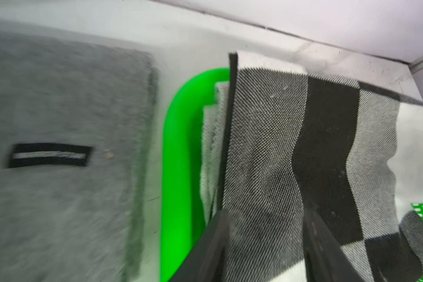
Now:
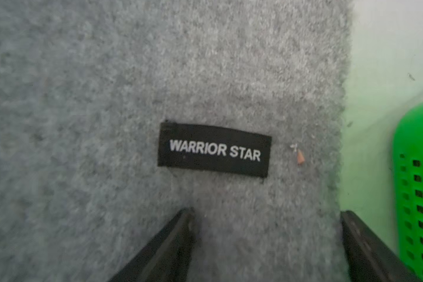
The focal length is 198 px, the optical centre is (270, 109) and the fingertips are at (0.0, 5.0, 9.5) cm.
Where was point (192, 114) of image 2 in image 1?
[36, 138]
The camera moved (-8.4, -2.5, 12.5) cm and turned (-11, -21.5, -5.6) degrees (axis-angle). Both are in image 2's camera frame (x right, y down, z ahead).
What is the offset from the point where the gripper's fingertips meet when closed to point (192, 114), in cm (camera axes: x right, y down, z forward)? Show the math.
Match in image 1: (36, 138)
Lens distortion: small, but non-square pixels can throw off triangulation
Estimated depth ≈ 10.2 cm
Right of the camera = (x − centre x) × depth / focal length = (192 − 270) × 10.2 / 198 = -4.0 cm
Down from the camera = (y − centre y) × depth / focal length = (114 − 109) × 10.2 / 198 = 0.3 cm
From the fingertips = (right, down, depth) − fingertips = (-4.0, 0.3, 10.2) − (0.0, 5.0, 9.5) = (-4.0, -4.7, 0.7) cm
If I closed now, would that point be between the fingertips? no
